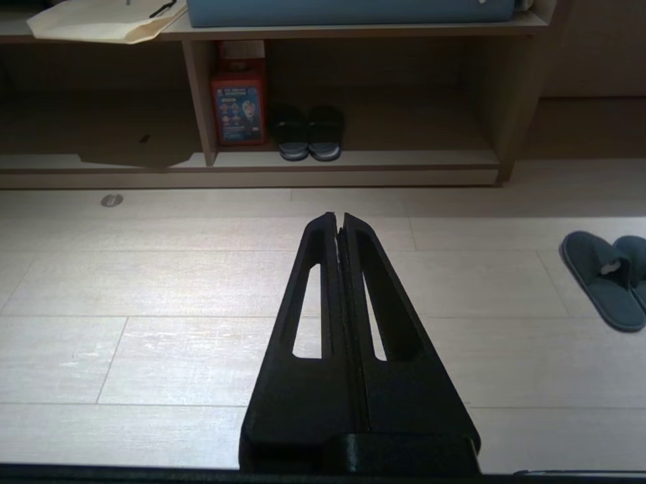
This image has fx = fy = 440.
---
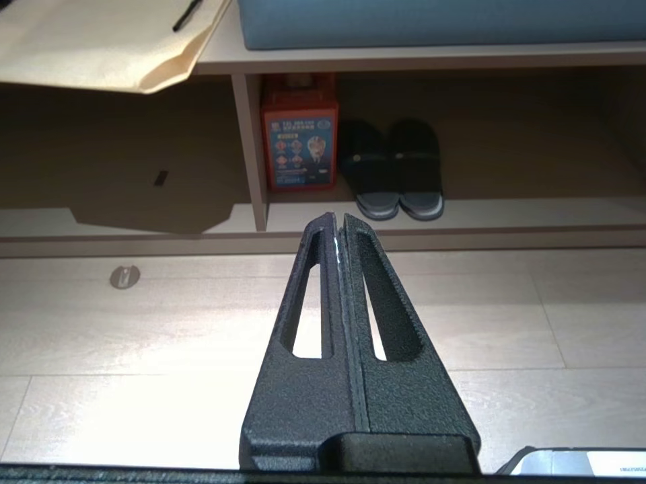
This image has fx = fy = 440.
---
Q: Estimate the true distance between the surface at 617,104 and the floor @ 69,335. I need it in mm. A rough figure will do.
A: 1233 millimetres
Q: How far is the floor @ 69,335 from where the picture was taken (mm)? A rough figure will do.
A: 771 millimetres
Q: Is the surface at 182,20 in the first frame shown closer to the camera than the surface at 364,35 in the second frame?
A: no
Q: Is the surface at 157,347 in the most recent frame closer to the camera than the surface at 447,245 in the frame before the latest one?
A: yes
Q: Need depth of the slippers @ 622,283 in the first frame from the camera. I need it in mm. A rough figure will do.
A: 974 millimetres
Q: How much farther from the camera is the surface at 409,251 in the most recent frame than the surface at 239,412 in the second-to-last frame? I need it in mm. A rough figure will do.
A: 143 millimetres
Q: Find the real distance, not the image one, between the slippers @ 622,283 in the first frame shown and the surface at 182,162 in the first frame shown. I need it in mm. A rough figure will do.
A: 1103 millimetres
